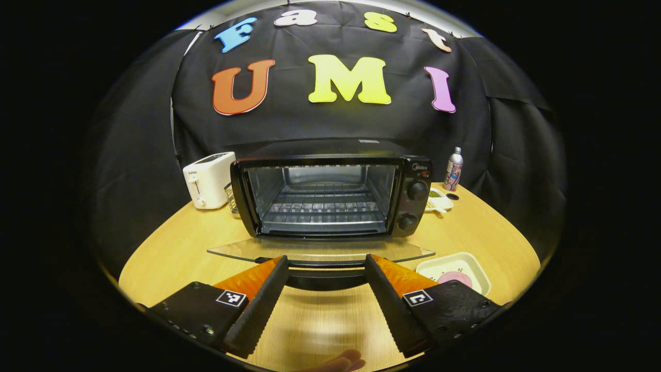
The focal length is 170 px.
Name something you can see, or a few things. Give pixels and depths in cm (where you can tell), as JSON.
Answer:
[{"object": "slim bottle", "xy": [454, 169], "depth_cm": 43.5}, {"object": "small white tray", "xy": [472, 263]}, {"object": "dark door handle", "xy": [323, 277], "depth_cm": 12.4}, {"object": "compartment dish", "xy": [438, 199], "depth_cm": 39.2}, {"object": "wire rack", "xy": [323, 208]}, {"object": "white toaster", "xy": [208, 178], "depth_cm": 35.5}]

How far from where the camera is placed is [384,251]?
262mm

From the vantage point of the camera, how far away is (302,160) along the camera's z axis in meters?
0.216

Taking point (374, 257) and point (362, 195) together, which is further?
point (362, 195)

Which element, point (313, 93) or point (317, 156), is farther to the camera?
point (313, 93)

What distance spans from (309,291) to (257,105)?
64.8 cm

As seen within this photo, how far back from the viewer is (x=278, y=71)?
1.482 ft

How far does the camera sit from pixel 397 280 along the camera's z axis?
0.090 metres

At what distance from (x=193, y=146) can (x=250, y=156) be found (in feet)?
1.992

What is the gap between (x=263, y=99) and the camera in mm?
491

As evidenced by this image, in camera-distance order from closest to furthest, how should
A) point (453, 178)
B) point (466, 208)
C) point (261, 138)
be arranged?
1. point (466, 208)
2. point (453, 178)
3. point (261, 138)

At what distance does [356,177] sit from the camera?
0.428 meters

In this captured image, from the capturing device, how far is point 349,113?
52.9cm

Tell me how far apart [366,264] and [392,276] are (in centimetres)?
3.9

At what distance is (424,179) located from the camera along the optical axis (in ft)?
0.716

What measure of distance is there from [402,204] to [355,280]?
158mm

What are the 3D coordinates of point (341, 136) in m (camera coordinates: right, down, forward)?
(0.046, -0.217, 0.561)

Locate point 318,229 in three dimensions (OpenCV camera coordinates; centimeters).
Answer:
(-1.7, 7.7, 27.7)
